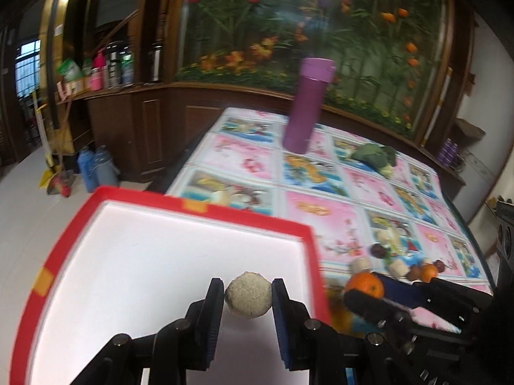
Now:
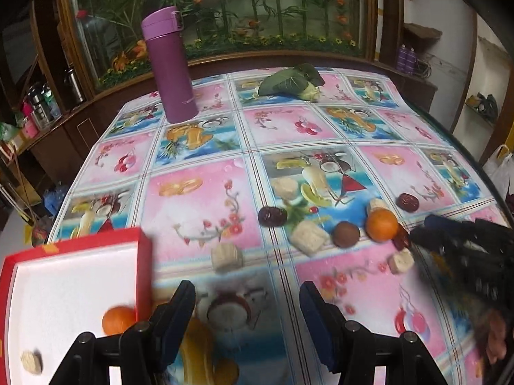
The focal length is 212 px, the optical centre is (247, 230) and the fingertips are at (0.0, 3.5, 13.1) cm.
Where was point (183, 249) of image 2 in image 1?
[325, 254]
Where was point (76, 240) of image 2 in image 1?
[234, 212]
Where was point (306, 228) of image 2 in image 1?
[400, 263]
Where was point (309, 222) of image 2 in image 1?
[401, 260]
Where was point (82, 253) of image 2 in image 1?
[233, 227]
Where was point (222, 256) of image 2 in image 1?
[365, 265]
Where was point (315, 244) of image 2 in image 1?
[403, 272]
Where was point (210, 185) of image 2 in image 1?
[336, 217]
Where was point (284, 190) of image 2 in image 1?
[383, 238]
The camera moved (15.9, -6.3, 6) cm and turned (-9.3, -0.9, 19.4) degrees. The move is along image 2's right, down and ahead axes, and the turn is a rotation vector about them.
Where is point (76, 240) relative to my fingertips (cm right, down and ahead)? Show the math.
In image 1: (234, 212)
Lens distortion: too large to triangulate
Depth by eye ≈ 16.5 cm
Right of the camera ≈ -17.6 cm
Down from the camera ≈ 1.1 cm
From the fingertips = (right, down, depth) − fingertips = (-17.6, 1.1, 16.5) − (0.0, 3.5, 13.1) = (-17.6, -2.4, 3.4) cm
Between the fingers? no
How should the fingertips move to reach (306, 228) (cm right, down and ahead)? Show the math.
In image 1: (400, 263)
Lens distortion: too large to triangulate
Depth by eye ≈ 16.3 cm
Right of the camera = (x − centre x) × depth ÷ focal length = (306 − 247) × 16.3 ÷ 212 = 4.5 cm
Down from the camera = (y − centre y) × depth ÷ focal length = (228 − 230) × 16.3 ÷ 212 = -0.2 cm
From the fingertips = (right, down, depth) − fingertips = (4.5, -0.2, 16.3) − (0.0, 3.5, 13.1) = (4.5, -3.7, 3.2) cm
Between the fingers? no
